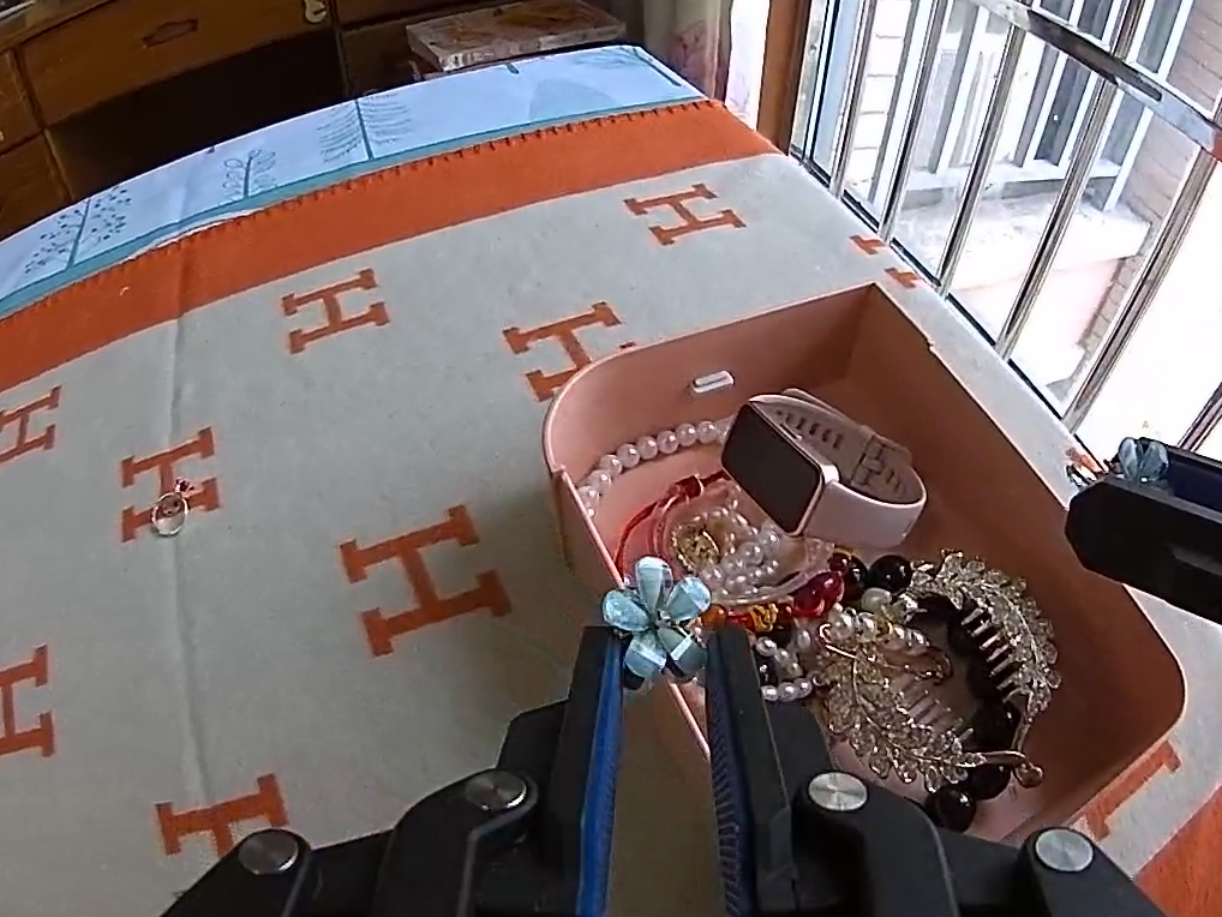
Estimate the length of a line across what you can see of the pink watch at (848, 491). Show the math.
Physical span ≈ 6.2 cm
Opposite edges: (731, 426), (912, 527)
Span in the image = √((912 - 731)² + (527 - 426)²) = 207 px
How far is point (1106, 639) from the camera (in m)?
0.182
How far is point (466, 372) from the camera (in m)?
0.282
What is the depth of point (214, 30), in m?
0.786
